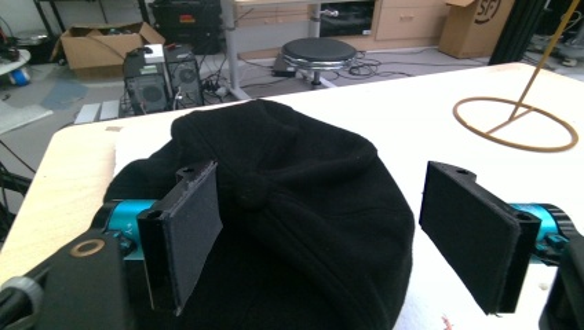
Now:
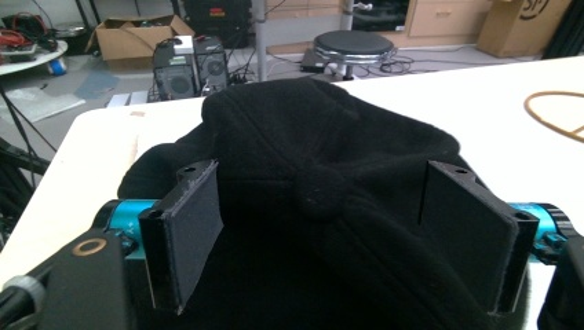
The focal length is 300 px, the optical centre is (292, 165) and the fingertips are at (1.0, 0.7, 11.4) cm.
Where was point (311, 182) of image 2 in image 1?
[245, 184]
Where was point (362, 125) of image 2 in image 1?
[303, 137]
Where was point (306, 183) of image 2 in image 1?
[242, 186]
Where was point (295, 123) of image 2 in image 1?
[244, 141]
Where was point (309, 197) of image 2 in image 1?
[243, 195]
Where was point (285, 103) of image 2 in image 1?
[235, 126]
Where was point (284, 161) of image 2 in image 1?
[229, 171]
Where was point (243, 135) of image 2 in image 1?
[200, 153]
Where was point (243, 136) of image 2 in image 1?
[200, 154]
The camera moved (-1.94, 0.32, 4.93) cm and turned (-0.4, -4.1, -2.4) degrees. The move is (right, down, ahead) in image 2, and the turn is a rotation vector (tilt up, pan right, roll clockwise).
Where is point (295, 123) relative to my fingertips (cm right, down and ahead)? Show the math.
In image 1: (244, 141)
Lens distortion: small
Without the rotation = (244, 141) rotated by (0.4, 4.1, 2.4) degrees = (267, 138)
Disparity in x = 267 - 295 = -28 px
Pixels from centre = 267 - 292 = -25 px
Depth = (focal length * move right - pixels from centre * move ahead) / disparity = (300 * (-1.94) - (-25) * 4.93) / (-28) = (-582 - (-123.25)) / (-28) = -458.75 / (-28) = 16.4 cm
Right of the camera = (x - centre x) * depth / focal length = (295 - 292) * 16.4 / 300 = 0.2 cm
Down from the camera = (y - centre y) * depth / focal length = (123 - 165) * 16.4 / 300 = -2.3 cm
From the fingertips = (right, down, depth) - fingertips = (0.2, -2.3, 16.4) - (1.0, 0.7, 11.4) = (-0.8, -3.0, 5.0) cm
Between the fingers? no
